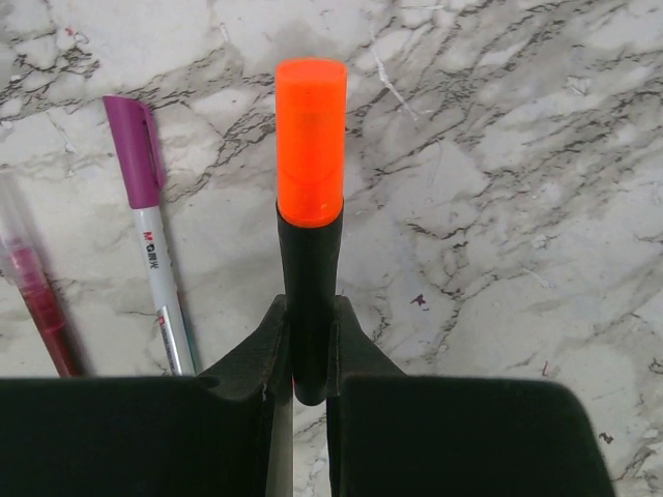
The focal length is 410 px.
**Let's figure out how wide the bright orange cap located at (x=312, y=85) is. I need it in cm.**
1.4

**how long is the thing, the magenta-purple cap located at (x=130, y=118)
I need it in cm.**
4.1

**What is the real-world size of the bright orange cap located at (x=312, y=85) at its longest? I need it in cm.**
3.7

